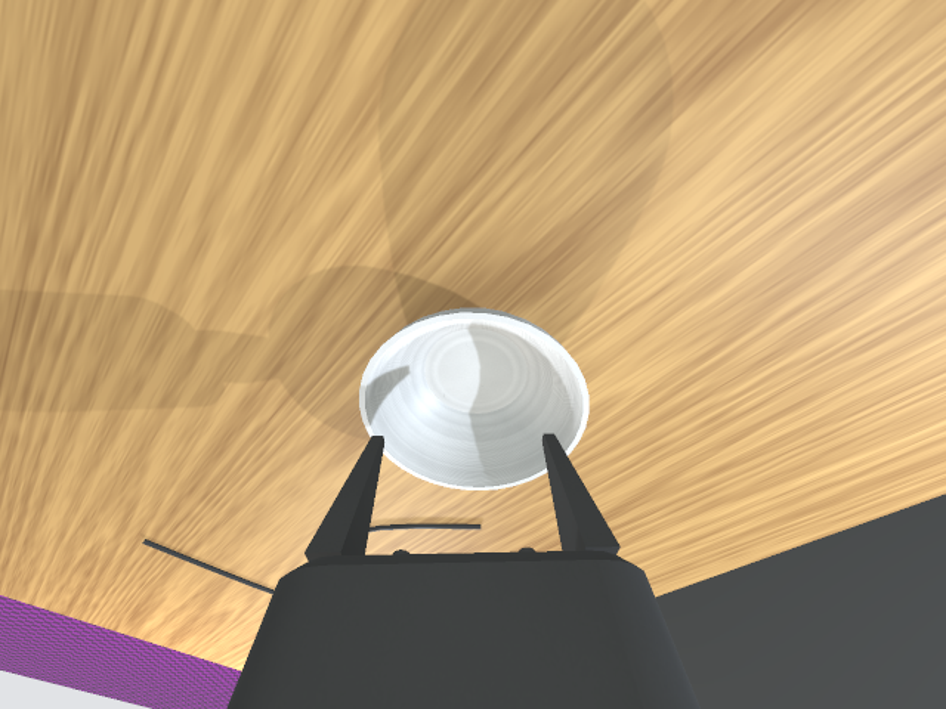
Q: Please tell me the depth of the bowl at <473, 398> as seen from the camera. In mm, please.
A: 223
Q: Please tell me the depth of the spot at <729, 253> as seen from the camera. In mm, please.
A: 173
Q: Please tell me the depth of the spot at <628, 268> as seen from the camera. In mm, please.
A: 179
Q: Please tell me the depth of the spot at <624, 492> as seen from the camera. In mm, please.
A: 270
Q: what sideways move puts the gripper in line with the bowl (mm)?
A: right by 6
